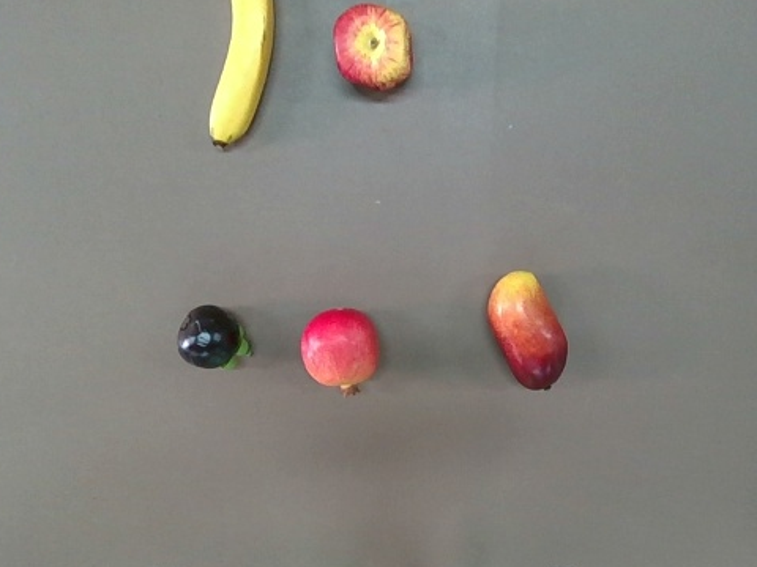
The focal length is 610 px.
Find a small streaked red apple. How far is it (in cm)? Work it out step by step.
Pixel: (371, 37)
Edge pixels: (335, 47), (410, 47)
Apparent span = 410 − 335 = 75 px
True span ≈ 6.5 cm
Distance = focal length × true span ÷ apparent span = 610 × 6.5 ÷ 75 = 52.9 cm
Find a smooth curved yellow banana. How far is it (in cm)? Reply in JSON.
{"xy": [253, 25], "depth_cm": 52.5}
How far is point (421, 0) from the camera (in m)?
0.549
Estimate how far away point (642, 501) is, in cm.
68.1
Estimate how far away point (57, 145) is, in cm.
58.2
